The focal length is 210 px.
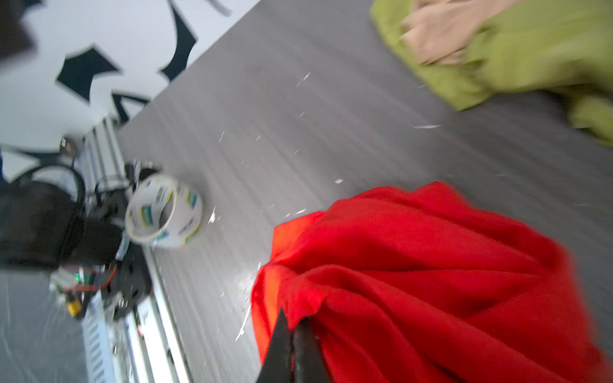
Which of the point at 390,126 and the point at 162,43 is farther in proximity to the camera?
the point at 162,43

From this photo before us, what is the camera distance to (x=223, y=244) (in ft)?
0.919

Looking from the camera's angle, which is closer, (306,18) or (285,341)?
(285,341)

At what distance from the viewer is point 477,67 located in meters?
0.213

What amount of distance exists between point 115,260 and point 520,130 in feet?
1.671

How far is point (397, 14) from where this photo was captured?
0.301 m

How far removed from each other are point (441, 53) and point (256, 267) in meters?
0.323

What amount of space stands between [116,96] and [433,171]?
2.039 feet

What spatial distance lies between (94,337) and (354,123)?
438mm

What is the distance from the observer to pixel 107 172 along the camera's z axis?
40.6cm

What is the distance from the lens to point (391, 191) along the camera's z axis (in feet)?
0.706

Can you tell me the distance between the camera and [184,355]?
0.247 m

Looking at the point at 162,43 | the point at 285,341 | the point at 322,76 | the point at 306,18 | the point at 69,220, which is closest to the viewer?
the point at 285,341

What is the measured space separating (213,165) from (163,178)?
6.9 cm

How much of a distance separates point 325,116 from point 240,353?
28.6 cm

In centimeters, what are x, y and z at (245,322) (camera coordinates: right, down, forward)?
(-5.4, 13.4, 23.7)

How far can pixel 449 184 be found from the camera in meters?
0.218

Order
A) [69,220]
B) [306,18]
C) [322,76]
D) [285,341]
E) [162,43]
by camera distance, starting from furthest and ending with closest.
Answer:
[162,43], [306,18], [322,76], [69,220], [285,341]

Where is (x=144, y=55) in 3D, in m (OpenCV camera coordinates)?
(-0.318, -0.275, 0.457)

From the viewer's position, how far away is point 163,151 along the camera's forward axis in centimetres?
38.2

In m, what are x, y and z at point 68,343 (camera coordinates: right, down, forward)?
(-0.313, 0.196, 0.297)

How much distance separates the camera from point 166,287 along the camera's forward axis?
284mm

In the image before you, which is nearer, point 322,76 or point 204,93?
point 322,76
